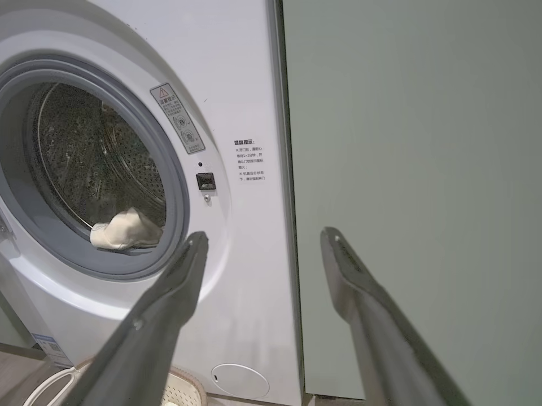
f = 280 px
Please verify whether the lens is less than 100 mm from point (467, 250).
no
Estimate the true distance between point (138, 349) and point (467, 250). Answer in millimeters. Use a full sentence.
Taking depth into account, point (138, 349) and point (467, 250) are 359 mm apart.
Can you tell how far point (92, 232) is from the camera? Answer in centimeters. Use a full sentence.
Seen from the camera, point (92, 232) lies at a depth of 49.8 cm.
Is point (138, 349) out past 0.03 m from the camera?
yes
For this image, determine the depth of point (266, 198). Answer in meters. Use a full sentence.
From the lens, point (266, 198) is about 0.324 m away.
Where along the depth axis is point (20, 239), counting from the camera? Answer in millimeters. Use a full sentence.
Point (20, 239) appears at a camera distance of 470 mm.
